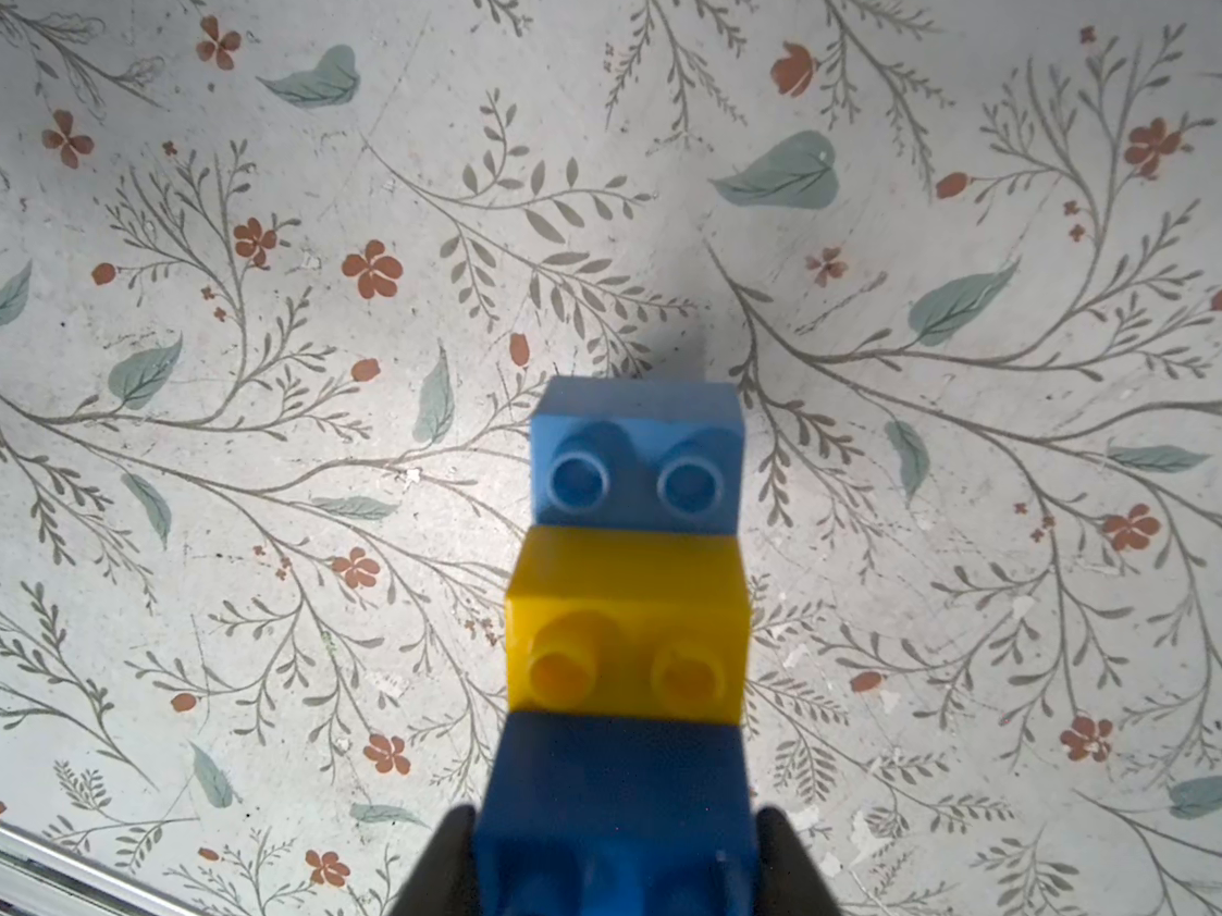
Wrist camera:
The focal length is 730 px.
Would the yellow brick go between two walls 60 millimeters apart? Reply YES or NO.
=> YES
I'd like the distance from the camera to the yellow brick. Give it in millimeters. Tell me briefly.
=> The scene depth at the yellow brick is 94 millimeters.
